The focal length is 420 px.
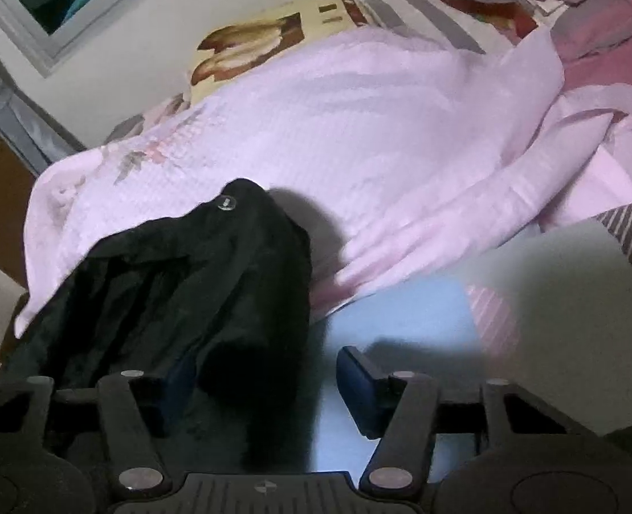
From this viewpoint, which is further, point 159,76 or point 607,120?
point 159,76

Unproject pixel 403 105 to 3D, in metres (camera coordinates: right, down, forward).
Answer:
(0.075, -0.124, 0.332)

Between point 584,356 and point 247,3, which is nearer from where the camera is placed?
point 584,356

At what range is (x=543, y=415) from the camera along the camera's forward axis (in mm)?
73

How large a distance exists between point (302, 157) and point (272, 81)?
145mm

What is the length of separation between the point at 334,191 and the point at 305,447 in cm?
17.5

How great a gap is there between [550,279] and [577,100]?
272 millimetres

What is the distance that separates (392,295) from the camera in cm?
19.8

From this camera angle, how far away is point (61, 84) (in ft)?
4.163

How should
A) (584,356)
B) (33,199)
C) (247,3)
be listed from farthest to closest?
(247,3) > (33,199) > (584,356)

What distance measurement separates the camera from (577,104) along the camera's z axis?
0.322m

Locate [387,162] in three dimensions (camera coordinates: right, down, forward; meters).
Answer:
(0.051, -0.066, 0.292)

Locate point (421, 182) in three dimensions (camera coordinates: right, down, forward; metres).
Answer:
(0.069, -0.047, 0.269)

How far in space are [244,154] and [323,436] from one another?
0.846 ft

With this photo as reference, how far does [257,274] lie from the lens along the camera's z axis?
197mm

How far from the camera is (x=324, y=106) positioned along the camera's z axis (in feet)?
1.153

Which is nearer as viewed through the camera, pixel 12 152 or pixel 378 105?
pixel 378 105

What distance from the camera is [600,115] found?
321mm

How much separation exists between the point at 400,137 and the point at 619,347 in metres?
0.222

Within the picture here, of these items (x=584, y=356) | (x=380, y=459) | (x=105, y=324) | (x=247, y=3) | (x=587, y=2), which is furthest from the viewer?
(x=247, y=3)

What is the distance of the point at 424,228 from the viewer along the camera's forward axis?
0.746ft

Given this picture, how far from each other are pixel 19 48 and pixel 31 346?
149.2cm

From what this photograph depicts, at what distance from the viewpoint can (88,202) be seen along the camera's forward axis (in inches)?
16.97
